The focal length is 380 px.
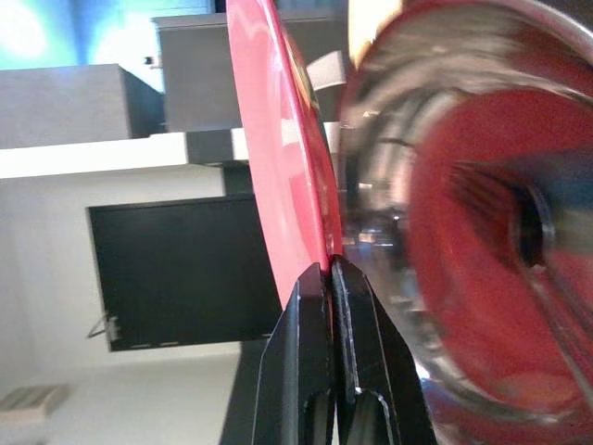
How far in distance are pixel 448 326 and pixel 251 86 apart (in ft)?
0.545

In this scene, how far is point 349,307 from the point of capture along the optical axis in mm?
79

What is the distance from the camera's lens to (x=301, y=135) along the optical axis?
95mm

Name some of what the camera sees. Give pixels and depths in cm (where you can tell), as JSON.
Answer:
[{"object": "pink plate", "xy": [279, 149], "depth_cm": 20.7}, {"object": "bowl", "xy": [483, 232]}]

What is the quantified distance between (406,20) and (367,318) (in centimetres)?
12.2

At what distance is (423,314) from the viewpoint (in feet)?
0.645

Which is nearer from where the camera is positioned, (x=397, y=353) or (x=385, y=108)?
(x=397, y=353)

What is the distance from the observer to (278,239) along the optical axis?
238mm

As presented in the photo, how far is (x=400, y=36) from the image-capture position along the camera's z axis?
15.4 centimetres

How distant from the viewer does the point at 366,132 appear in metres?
0.203

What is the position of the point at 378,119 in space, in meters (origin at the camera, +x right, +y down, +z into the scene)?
(0.042, -0.054, 0.197)

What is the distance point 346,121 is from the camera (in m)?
0.201

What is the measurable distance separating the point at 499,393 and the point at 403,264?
0.075m

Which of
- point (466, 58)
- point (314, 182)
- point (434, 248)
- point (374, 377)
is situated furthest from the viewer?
point (434, 248)

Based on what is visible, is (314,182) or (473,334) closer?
(314,182)

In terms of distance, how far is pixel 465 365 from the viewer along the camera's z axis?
175 mm

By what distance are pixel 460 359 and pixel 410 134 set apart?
11.3cm

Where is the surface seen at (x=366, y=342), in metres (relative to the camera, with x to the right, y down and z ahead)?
(0.013, 0.023, 0.072)
